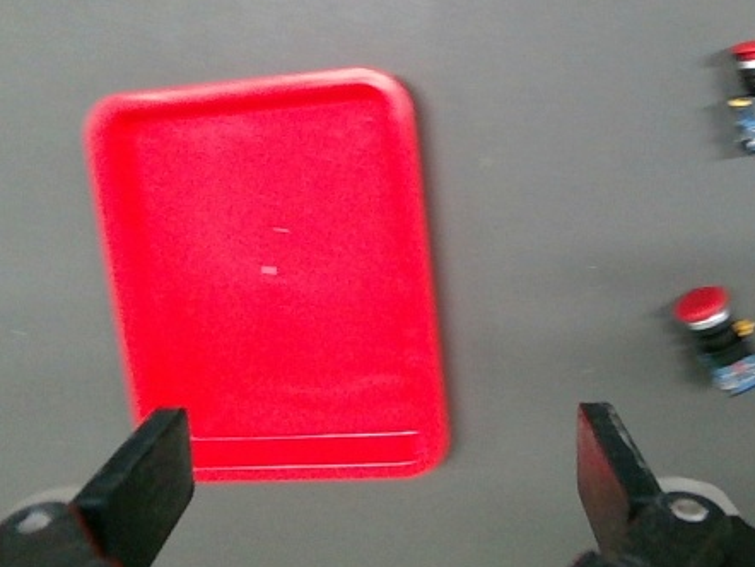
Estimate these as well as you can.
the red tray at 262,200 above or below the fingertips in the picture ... above
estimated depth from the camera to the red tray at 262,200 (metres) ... 0.548
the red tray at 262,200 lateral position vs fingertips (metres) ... left: 0.128
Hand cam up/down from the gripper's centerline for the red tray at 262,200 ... up
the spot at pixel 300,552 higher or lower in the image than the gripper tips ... lower
